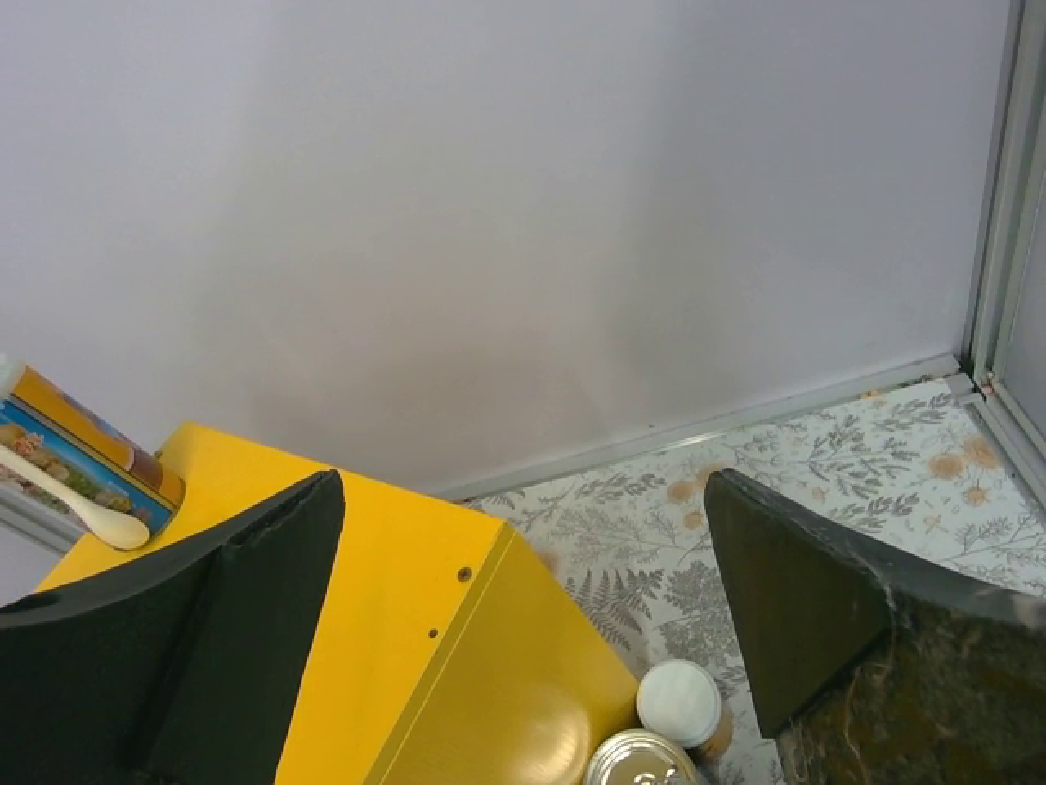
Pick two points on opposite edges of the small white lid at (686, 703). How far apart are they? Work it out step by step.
Real span ≈ 6.5 cm
Opposite edges: (641, 680), (718, 720)
Span in the image = √((718 - 641)² + (720 - 680)²) = 87 px
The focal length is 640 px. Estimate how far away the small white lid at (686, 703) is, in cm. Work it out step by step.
Distance from the camera = focal length × real span / span in the image = 640 × 6.5 / 87 = 47.8 cm
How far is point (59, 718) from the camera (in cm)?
6.0
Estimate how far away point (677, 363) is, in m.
0.705
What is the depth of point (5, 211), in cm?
54.5
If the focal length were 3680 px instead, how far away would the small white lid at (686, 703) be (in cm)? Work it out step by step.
Distance from the camera = focal length × real span / span in the image = 3680 × 6.5 / 87 = 274.9 cm
